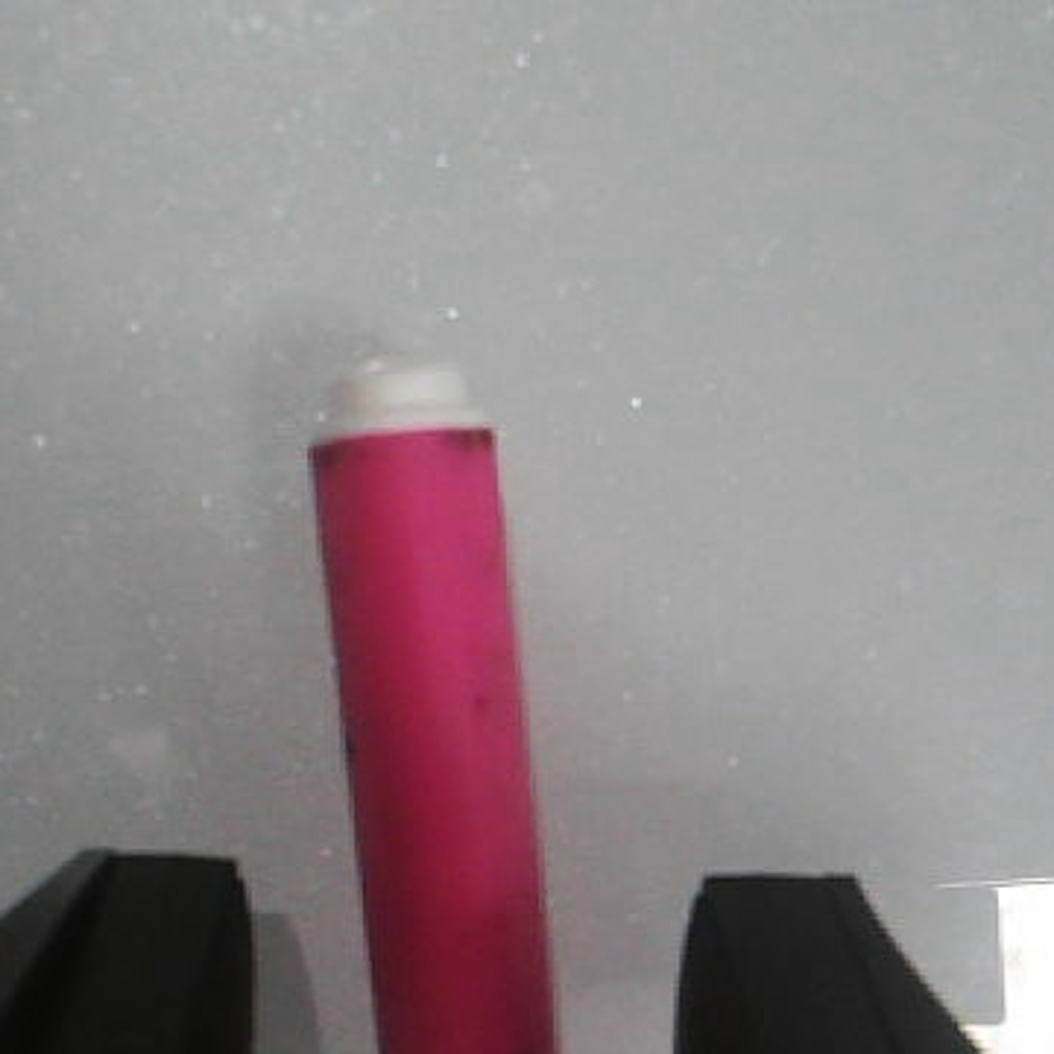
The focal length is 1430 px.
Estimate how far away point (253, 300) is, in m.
0.13
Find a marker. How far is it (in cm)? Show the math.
Location: (414, 548)
Edge pixels: (363, 897), (541, 877)
Apparent span = √((541 − 363)² + (897 − 877)²) = 179 px
Real span ≈ 1.5 cm
Distance from the camera = focal length × real span / apparent span = 1430 × 1.5 / 179 = 12.0 cm
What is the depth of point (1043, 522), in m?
0.14
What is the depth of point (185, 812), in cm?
13.4
